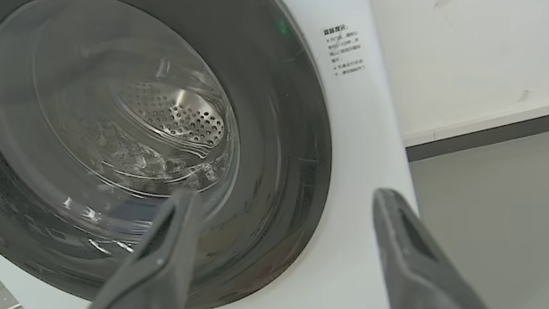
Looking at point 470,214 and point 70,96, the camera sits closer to point 70,96.
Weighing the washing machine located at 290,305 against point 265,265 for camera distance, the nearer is point 265,265.
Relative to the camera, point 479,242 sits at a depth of 82.9cm.
